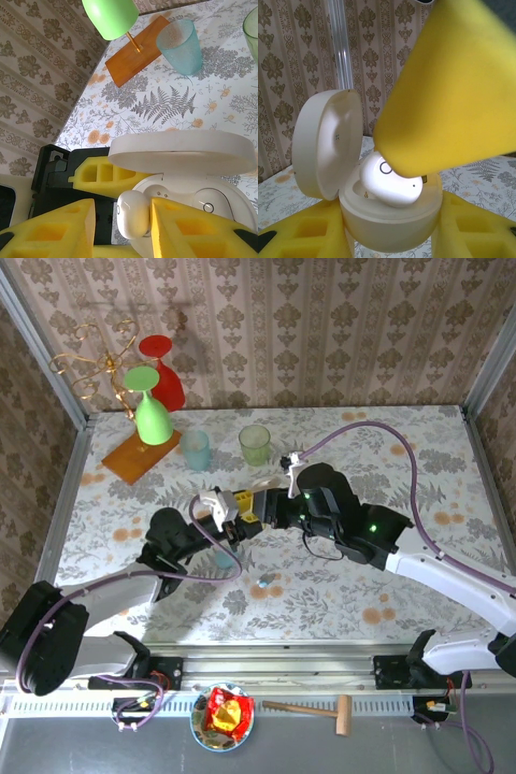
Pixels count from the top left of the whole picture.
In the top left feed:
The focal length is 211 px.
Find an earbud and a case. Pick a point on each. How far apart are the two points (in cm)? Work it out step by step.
Earbud: at (132, 214), depth: about 9.0 cm
Case: at (226, 201), depth: about 8.7 cm
Offset in the image plane: about 4.0 cm
Depth offset = 9.0 - 8.7 = 0.3 cm
Distance = sqrt(offset in the image plane^2 + depth offset^2) = sqrt(4.0^2 + 0.3^2) = 4.0 cm
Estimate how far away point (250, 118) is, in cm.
35.1
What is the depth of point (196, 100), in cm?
42.6
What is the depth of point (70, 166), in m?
0.133
